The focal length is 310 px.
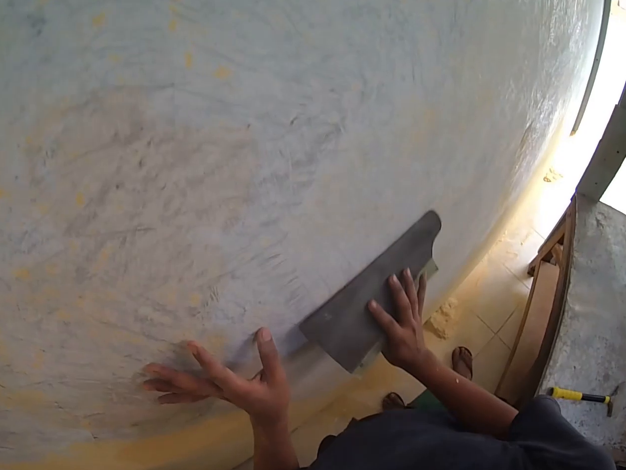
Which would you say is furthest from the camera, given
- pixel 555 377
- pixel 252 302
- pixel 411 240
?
pixel 555 377

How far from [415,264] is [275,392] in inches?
10.83

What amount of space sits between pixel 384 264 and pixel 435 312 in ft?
3.956

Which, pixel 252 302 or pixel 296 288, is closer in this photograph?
pixel 252 302

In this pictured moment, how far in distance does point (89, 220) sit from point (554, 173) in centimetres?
229.5

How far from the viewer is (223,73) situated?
12.3 cm

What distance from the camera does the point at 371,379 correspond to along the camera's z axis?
124.5 cm

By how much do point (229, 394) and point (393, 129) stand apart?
0.958 feet

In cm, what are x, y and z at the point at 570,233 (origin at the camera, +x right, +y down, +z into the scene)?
(88.3, -1.3, 76.9)

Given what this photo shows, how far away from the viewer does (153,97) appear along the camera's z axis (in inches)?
4.31

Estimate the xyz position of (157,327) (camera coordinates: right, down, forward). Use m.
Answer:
(-0.117, 0.070, 0.203)

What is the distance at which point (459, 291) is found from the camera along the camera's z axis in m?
1.436

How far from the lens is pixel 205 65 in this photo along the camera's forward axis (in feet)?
0.379

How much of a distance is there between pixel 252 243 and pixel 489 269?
1570mm

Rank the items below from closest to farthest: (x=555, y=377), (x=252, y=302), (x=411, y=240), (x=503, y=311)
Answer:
(x=252, y=302) < (x=411, y=240) < (x=555, y=377) < (x=503, y=311)

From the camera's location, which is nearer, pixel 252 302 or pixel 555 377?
pixel 252 302

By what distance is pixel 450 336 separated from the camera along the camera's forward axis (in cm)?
134.4

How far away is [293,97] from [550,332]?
3.215ft

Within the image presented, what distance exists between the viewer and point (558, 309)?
27.29 inches

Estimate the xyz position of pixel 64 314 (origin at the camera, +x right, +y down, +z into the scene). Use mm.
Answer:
(-152, 49, 138)

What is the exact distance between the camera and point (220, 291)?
227mm

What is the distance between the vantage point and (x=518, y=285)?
52.99 inches

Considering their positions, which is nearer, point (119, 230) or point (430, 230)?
point (119, 230)
